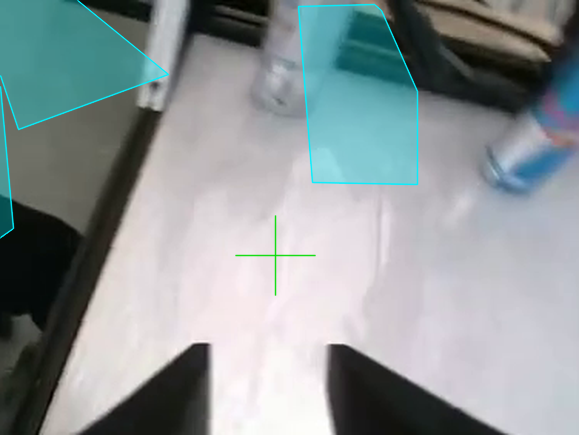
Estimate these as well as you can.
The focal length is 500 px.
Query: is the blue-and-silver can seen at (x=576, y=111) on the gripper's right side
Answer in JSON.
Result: {"estimate": true}
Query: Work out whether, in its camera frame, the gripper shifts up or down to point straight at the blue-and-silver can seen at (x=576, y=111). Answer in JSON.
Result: {"estimate": "up"}
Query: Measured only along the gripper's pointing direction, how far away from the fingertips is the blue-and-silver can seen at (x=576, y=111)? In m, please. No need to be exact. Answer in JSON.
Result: {"estimate_m": 0.27}
